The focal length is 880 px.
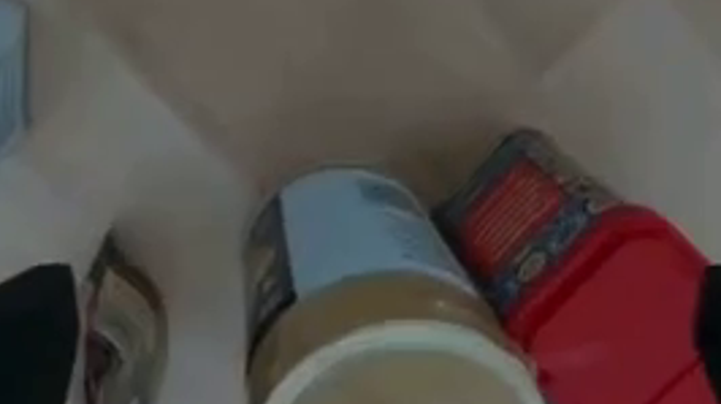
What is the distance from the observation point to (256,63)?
0.841 feet

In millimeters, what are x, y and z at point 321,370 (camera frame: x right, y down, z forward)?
(-8, 31, 168)

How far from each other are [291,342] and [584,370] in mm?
73

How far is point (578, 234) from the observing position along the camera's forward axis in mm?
207

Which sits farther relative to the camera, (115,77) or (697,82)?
(697,82)

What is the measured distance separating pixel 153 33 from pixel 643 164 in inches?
6.17

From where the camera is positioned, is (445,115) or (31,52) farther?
(445,115)

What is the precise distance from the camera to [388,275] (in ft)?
0.614

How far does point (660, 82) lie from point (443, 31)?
7.1cm

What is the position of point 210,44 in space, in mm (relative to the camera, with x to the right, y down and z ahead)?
(-44, -46, 252)

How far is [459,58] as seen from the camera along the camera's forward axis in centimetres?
26.5

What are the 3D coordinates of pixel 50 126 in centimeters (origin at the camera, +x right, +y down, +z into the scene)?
(-9.1, -2.2, 25.3)

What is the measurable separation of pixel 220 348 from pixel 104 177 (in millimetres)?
67

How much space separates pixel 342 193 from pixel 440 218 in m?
0.043

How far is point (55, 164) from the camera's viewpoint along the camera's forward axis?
0.257 meters

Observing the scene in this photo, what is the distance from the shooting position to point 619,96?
27.6 centimetres

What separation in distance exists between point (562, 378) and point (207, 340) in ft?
0.398

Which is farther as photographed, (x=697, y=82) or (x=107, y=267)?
(x=697, y=82)

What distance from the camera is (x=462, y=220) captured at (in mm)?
258

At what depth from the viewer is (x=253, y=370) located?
0.183m

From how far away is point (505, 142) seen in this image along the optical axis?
270 millimetres
